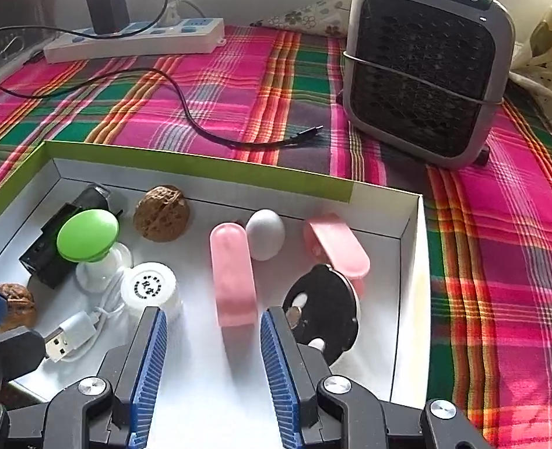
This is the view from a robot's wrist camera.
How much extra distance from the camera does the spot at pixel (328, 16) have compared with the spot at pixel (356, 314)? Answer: 0.278 m farther.
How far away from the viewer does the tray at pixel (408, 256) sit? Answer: Looks like 0.177 m.
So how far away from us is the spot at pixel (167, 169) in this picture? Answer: Around 0.200 m.
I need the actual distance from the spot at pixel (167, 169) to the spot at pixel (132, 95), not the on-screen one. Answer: Around 0.160 m.
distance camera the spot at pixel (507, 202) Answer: Close to 0.236 m.
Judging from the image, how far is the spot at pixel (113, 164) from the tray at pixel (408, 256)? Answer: It comes to 0.181 m.
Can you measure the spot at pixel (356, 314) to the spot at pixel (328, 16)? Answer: Somewhere around 0.416 m.
